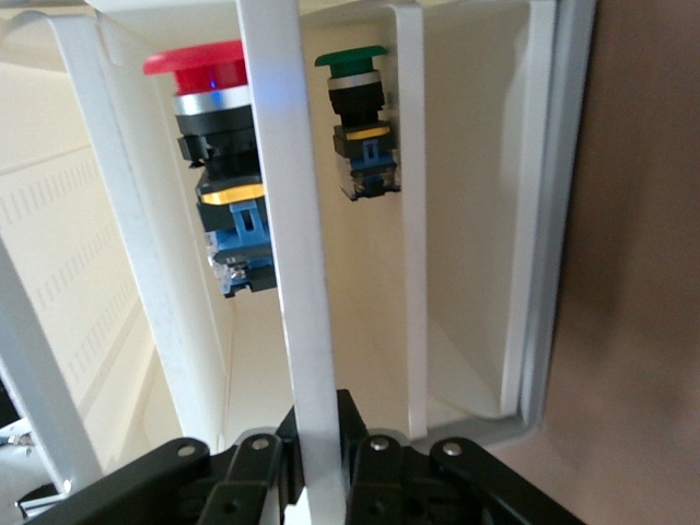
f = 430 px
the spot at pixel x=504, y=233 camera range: 259 millimetres.
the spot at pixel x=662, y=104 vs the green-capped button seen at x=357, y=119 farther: The green-capped button seen at x=357, y=119.
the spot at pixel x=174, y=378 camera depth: 218 millimetres.
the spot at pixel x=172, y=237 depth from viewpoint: 221 millimetres.
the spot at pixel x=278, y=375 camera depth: 330 millimetres.
